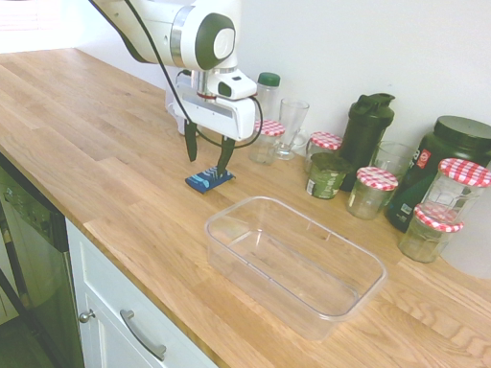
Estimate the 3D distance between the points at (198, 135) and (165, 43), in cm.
25.8
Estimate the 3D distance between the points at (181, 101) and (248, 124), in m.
0.170
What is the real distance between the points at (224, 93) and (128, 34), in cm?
19.3
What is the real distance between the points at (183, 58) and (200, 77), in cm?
9.9
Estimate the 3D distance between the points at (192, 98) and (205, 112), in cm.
4.6
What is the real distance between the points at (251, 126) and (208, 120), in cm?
9.3
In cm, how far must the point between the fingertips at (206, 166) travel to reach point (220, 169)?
5.3
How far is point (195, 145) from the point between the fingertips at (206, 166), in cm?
5.4
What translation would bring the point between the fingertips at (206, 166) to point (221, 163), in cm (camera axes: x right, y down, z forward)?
2.8, 0.2, -5.3
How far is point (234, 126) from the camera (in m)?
0.711
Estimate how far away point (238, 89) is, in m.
0.666
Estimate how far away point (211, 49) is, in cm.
57.9
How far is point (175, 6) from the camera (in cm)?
59.1
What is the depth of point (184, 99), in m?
0.784
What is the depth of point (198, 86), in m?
0.704
